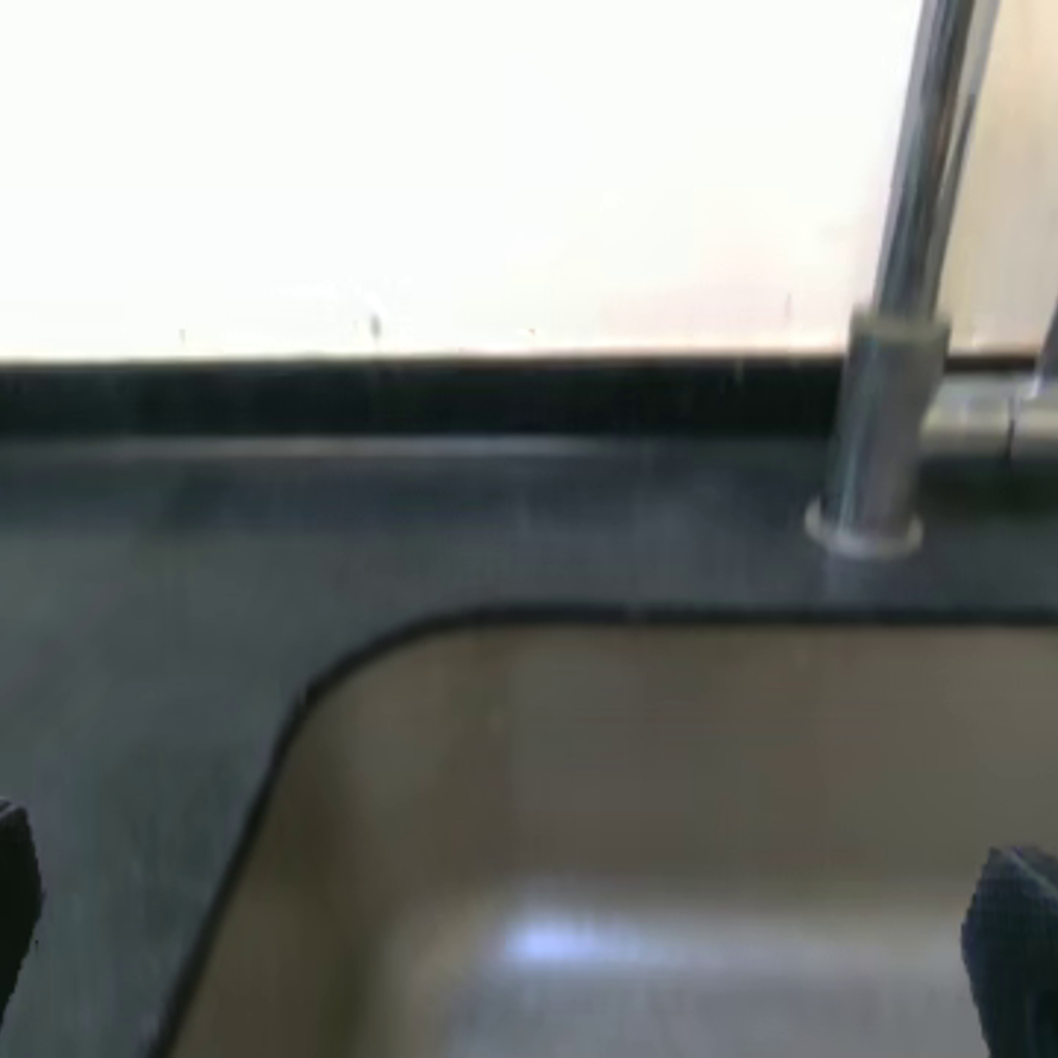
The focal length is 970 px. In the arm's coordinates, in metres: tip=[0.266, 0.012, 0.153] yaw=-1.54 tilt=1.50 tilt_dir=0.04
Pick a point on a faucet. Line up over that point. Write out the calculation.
Faucet: at (903, 298)
Where the gripper would land: below the image
Gap right in the image ≈ 0.140 m
Gap up in the image ≈ 0.281 m
Image right, in the arm's axes = (cos(yaw), sin(yaw)) = (cos(-1.54), sin(-1.54)) = (0.031, -1.000)
Image up, in the arm's axes = (-sin(yaw), cos(yaw)) = (1.000, 0.031)
Move = gap right × image right + gap up × image up = 0.140 × (0.031, -1.000) + 0.281 × (1.000, 0.031) = (0.285, -0.131) m
Target = tip + move = (0.266, 0.012) + (0.285, -0.131) = (0.551, -0.119) m
Length of the move = √(0.285² + (-0.131)²) = 0.314 m
Lined up to begin with (within 0.02 m)? 0.314 ≥ 0.02, so no
